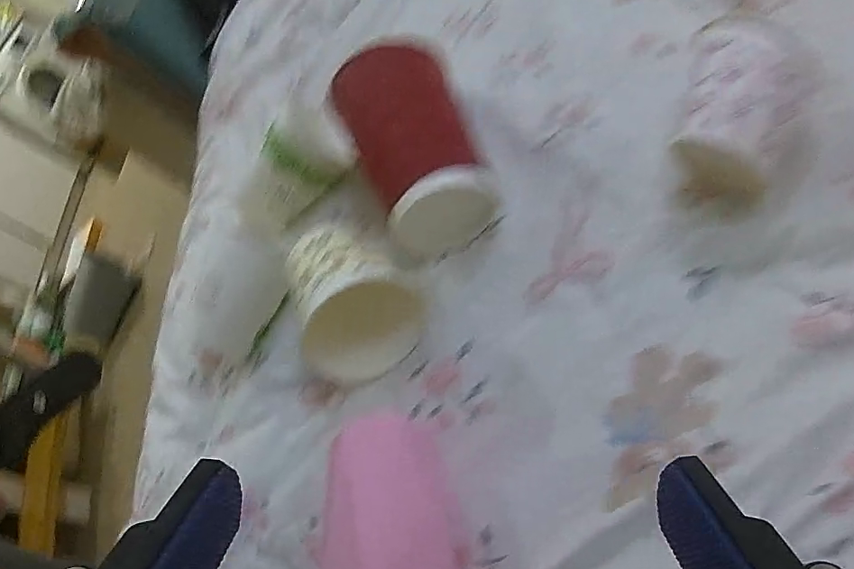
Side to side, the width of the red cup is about 6.6 cm.
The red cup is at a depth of 31.2 cm.
